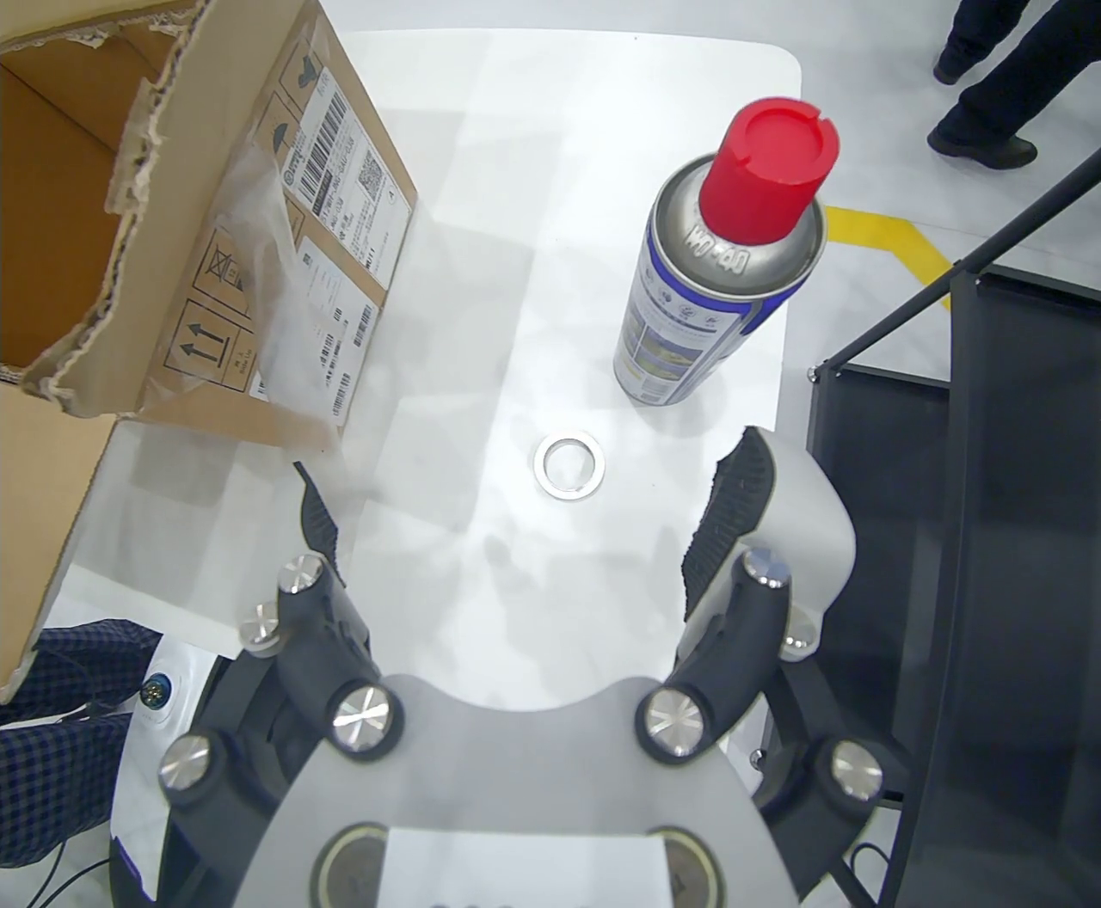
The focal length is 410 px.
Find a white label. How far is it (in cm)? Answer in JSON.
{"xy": [334, 168], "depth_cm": 24.6}
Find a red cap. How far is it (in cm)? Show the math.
Location: (778, 150)
Edges: (720, 148), (814, 194)
Size in the image = sqrt((814 - 720)^2 + (194 - 148)^2) = 105 px
True size: about 3.0 cm
Depth = focal length * true size / size in the image = 410 * 3.0 / 105 = 11.7 cm
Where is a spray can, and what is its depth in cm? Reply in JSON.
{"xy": [735, 228], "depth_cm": 12.5}
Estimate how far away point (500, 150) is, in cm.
34.5
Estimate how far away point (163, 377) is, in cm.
17.2
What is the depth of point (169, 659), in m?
0.571
